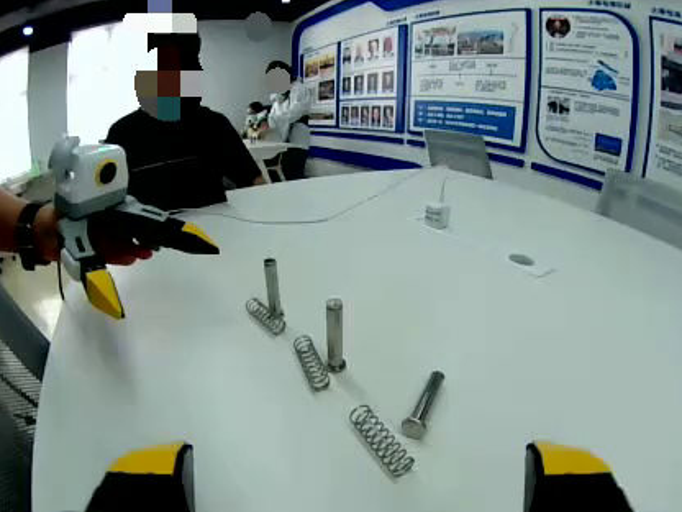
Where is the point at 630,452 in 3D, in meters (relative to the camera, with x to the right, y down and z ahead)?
(0.200, 0.131, 0.147)

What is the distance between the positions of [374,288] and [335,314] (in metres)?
0.147

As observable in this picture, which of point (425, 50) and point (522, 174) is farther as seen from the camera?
point (425, 50)

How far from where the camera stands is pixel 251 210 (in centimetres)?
67.1

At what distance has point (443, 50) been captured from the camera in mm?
2330

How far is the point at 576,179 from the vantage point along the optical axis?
1731 millimetres

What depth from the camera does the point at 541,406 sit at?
0.670 feet

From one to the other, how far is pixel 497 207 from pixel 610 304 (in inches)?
17.22

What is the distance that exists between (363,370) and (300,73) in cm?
489.5

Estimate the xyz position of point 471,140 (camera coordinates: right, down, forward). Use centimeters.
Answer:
(68.2, -62.9, 168.4)

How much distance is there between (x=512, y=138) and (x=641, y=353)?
2205 mm

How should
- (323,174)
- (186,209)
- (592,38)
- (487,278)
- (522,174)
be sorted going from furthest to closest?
(323,174) → (522,174) → (592,38) → (186,209) → (487,278)

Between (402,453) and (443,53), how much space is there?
2.880 meters

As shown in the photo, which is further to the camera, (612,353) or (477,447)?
(612,353)

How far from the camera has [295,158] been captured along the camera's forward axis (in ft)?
8.448

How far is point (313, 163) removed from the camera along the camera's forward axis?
4489mm

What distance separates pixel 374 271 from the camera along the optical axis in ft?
1.354

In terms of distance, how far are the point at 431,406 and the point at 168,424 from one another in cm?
18.1

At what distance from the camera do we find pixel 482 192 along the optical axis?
87.2 cm

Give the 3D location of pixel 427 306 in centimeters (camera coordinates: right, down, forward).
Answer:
(8.7, 5.0, 34.0)

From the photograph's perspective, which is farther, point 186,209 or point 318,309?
point 186,209

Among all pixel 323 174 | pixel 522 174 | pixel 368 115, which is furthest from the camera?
pixel 323 174

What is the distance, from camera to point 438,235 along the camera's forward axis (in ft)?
1.771
